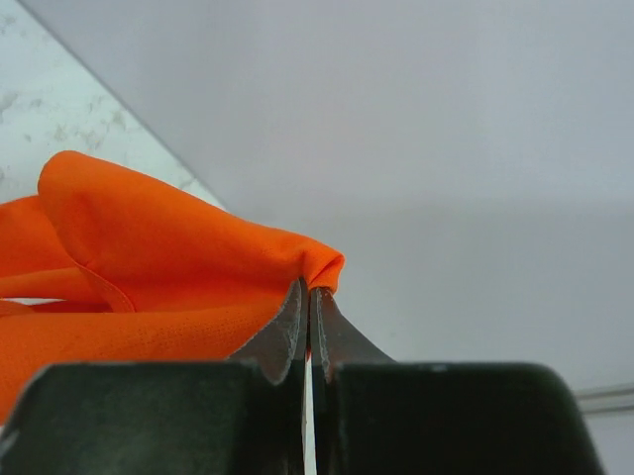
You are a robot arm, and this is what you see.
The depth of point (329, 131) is 53.8 centimetres.
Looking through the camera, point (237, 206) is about 71.7 centimetres away.
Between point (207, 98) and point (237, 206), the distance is 19.7 centimetres.
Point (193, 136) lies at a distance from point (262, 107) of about 16.6 centimetres.
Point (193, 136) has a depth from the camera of 66.7 centimetres.
